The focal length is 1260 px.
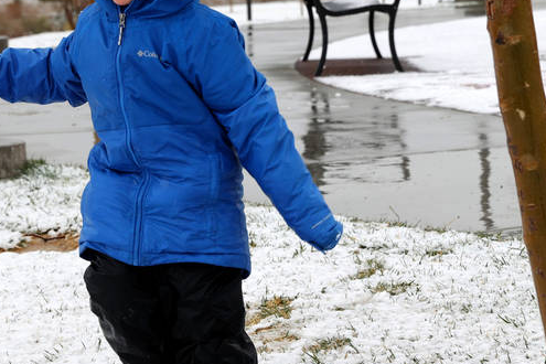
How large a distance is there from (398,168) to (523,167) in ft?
13.4

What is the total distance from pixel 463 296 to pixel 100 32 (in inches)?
57.1

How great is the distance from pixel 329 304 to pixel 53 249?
1.47 metres

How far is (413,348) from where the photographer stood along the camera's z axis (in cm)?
340

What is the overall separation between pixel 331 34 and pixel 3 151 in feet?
33.8

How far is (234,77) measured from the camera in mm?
2891

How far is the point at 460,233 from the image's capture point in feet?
15.2

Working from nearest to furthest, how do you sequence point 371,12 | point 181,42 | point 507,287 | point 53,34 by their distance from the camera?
1. point 181,42
2. point 507,287
3. point 371,12
4. point 53,34

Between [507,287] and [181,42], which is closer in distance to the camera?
[181,42]

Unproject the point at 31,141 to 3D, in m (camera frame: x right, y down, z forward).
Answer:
(-1.53, -0.26, 8.14)

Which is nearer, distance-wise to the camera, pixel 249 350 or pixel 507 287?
pixel 249 350

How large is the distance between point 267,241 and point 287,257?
0.28m

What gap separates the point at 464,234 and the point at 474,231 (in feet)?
0.36

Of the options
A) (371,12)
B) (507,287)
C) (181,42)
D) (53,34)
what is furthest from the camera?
(53,34)

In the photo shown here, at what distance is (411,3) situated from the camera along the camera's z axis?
25423 millimetres

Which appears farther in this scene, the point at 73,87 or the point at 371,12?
the point at 371,12

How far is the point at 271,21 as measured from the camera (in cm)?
2089

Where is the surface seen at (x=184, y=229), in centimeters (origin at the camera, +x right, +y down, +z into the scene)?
(-20, 11, 288)

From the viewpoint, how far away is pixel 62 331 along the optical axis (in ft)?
12.6

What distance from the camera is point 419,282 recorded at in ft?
13.0

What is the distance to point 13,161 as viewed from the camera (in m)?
6.62

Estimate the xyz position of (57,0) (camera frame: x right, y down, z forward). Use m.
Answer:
(-4.64, -3.93, 27.71)

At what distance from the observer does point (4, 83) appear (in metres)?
3.25
